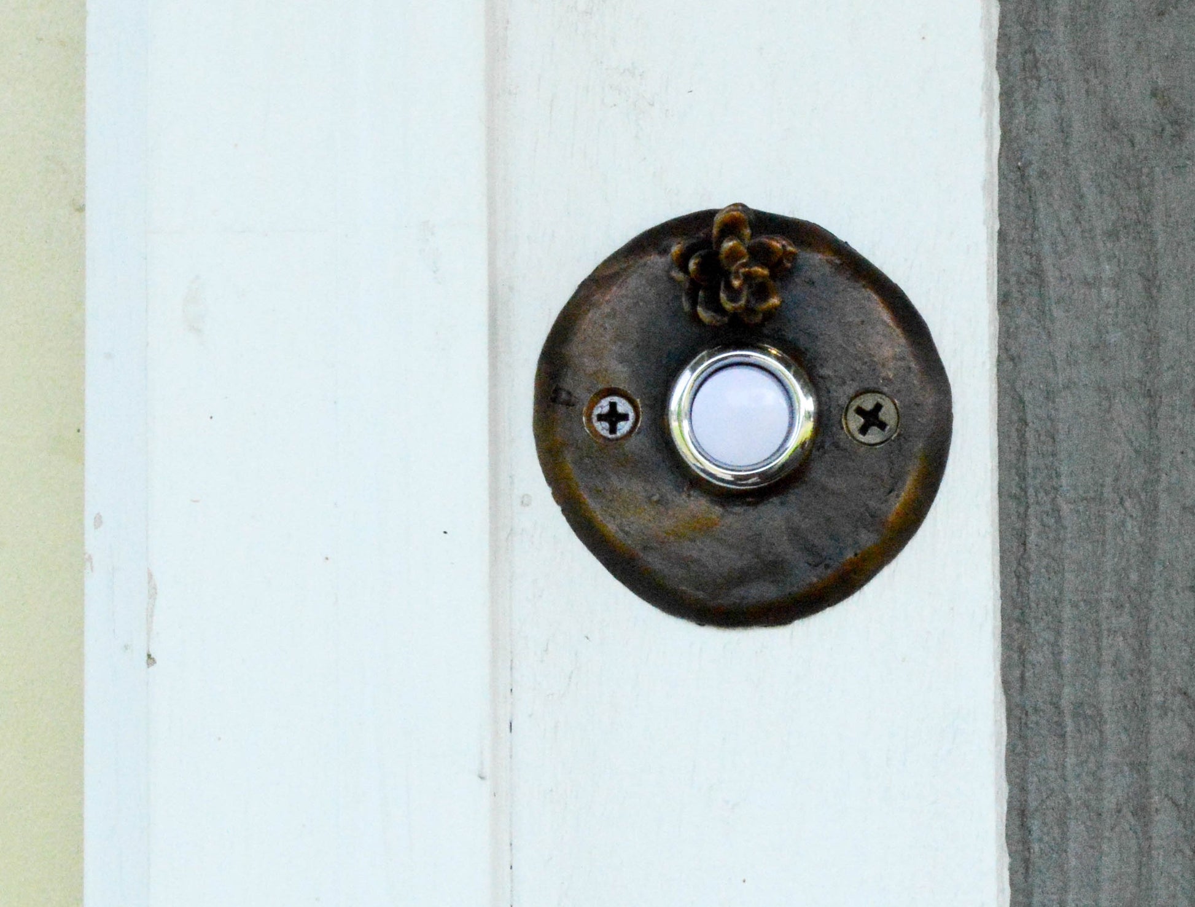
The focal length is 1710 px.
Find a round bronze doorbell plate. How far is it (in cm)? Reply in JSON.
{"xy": [688, 477], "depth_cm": 26.0}
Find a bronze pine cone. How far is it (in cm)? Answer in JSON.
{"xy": [731, 270], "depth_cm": 25.1}
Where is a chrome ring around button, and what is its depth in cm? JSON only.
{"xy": [780, 451], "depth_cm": 25.5}
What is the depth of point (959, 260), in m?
0.266
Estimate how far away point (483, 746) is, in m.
0.257
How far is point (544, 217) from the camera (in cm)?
27.0
